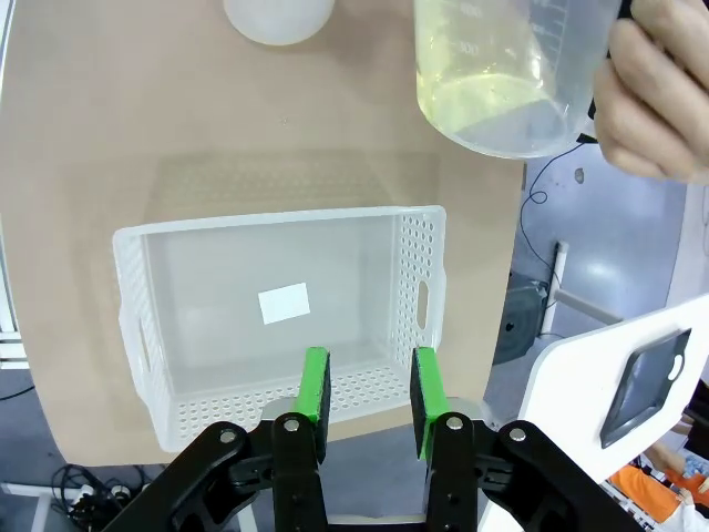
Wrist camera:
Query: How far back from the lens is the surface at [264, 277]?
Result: 39.4 centimetres
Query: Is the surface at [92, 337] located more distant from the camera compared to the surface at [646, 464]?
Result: no
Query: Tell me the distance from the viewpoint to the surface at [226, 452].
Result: 9.0 centimetres
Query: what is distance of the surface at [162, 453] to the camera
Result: 40.1 centimetres
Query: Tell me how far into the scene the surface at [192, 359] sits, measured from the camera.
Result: 38.6 centimetres
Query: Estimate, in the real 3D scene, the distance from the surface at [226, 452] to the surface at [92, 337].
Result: 34.1 centimetres
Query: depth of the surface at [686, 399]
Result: 111.8 centimetres
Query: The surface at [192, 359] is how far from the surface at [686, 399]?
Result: 168.4 centimetres
